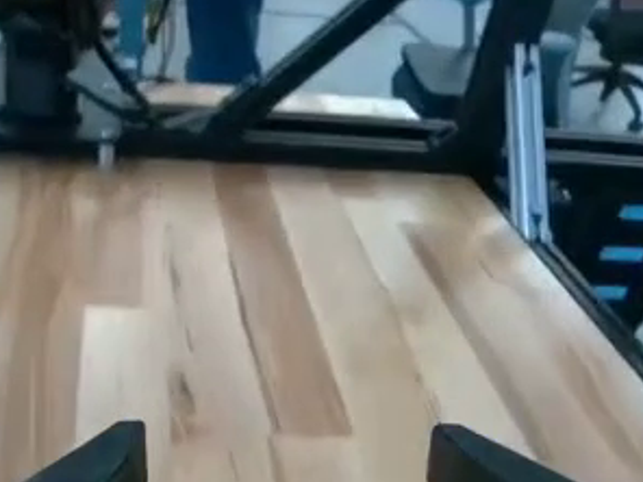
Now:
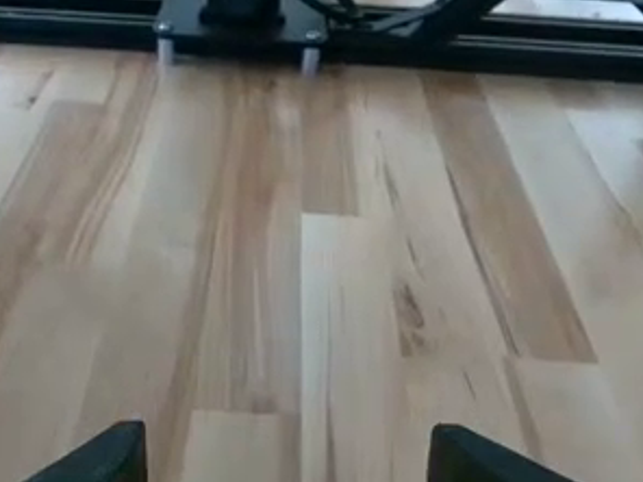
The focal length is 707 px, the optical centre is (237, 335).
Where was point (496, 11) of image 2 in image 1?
[279, 110]
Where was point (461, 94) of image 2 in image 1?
[249, 186]
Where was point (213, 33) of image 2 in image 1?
[10, 131]
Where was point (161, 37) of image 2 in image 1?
out of view
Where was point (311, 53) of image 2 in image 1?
[107, 149]
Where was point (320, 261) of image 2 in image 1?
[100, 354]
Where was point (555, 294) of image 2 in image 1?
[319, 372]
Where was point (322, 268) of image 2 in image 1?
[101, 361]
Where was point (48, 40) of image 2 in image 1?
out of view
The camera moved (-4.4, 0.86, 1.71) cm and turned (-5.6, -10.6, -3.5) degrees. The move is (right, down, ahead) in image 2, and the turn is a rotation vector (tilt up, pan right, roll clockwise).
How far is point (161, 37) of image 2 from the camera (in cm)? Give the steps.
In image 1: out of view, so can't triangulate
Estimated depth: about 51.1 cm
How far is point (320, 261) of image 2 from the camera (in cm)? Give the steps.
In image 1: (100, 354)
Lens distortion: small
With the camera's turn undone = (100, 354) rotated by (5.6, 10.6, 3.5) degrees = (234, 281)
Parallax in x = 234 - 320 = -86 px
Pixels from centre = 234 - 237 = -3 px
Depth = (focal length * move right - pixels from centre * move ahead) / parallax = (707 * (-4.4) - (-3) * 1.71) / (-86) = (-3110.8 - (-5.13)) / (-86) = -3105.67 / (-86) = 36.1 cm
